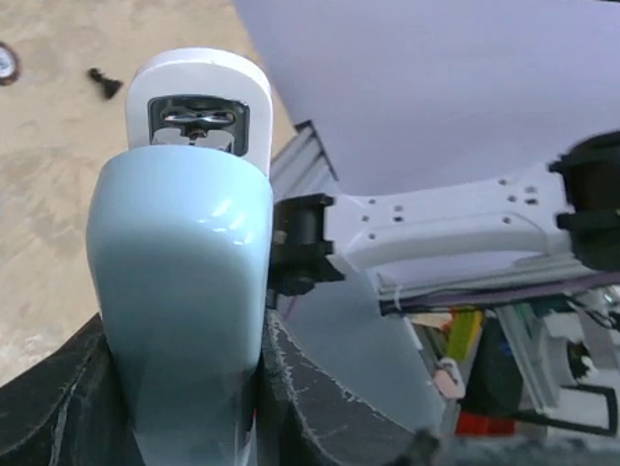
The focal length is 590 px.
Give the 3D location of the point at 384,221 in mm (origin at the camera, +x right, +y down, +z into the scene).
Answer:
(63, -10, 536)

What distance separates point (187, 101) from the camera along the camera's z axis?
11.1 cm

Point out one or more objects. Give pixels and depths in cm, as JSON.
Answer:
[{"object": "stapler", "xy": [182, 281], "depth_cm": 8.9}]

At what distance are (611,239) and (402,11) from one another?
15.99 inches

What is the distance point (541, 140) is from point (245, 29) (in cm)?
40.4

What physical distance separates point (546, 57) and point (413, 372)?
518 mm

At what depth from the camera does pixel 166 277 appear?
8.8 cm

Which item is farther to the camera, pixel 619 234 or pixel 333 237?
pixel 333 237

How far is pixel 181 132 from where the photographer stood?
0.112m

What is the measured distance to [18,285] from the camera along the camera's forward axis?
0.443 meters

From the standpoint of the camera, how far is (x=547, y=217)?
1.578 ft

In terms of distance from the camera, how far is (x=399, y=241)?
0.529m

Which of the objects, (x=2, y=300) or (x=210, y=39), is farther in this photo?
(x=210, y=39)

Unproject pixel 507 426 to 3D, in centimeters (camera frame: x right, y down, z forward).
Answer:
(50.0, 49.9, 163.3)

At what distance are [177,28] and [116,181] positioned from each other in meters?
0.640

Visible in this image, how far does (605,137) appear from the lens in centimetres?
48.3

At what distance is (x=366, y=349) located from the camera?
2.879 ft

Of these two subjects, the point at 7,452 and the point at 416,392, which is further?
the point at 416,392
